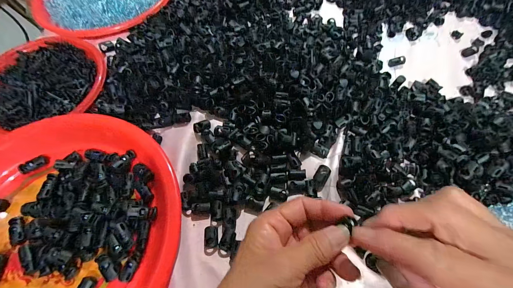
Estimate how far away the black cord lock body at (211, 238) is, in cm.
23.6
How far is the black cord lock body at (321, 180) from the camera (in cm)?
26.1
